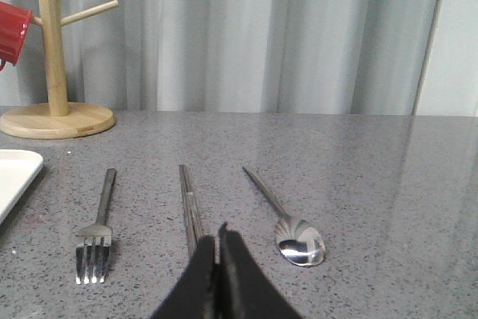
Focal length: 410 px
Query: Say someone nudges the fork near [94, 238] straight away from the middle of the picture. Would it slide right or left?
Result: Left
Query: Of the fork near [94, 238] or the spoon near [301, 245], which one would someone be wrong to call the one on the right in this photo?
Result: The fork
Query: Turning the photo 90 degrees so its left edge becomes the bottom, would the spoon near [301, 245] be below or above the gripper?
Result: Above
